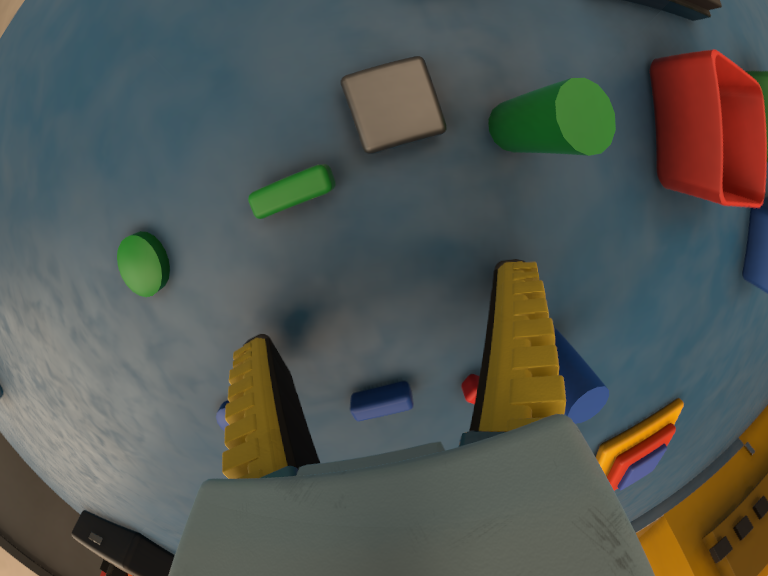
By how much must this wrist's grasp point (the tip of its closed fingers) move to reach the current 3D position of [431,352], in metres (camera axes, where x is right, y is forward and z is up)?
(0.026, 0.021, -0.017)

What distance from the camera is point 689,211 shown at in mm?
127

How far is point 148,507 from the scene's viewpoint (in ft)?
0.950

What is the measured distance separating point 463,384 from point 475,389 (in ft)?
0.040

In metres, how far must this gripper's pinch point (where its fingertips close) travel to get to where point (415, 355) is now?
0.034

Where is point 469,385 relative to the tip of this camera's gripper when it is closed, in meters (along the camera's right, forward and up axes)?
(0.048, 0.021, -0.037)

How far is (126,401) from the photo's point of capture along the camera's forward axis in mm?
181

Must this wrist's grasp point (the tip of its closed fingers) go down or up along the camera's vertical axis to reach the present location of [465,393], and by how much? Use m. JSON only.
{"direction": "down", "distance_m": 0.042}

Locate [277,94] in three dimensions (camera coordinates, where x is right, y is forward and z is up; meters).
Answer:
(-0.046, 0.107, 0.083)

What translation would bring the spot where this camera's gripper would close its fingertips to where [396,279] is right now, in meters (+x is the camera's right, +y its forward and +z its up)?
(0.006, 0.004, 0.021)

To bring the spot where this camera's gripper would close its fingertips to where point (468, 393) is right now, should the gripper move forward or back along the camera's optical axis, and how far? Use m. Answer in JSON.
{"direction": "forward", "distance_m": 0.018}

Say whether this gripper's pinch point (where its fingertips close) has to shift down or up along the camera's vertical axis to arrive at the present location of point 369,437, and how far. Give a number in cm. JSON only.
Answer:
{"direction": "down", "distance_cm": 8.4}

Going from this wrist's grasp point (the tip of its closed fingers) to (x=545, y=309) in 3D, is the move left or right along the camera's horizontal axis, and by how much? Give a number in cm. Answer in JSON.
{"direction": "right", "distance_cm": 5.0}

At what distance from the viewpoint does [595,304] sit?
153 millimetres

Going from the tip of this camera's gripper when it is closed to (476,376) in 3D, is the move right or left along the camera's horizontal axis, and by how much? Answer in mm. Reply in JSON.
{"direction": "right", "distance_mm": 53}

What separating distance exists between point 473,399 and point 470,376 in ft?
0.046

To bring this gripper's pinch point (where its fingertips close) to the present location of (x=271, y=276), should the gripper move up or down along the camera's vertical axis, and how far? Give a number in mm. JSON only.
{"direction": "up", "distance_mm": 23}

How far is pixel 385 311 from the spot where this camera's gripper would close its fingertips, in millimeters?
12

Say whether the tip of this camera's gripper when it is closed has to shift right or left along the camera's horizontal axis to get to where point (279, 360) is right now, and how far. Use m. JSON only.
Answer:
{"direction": "left", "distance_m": 0.049}
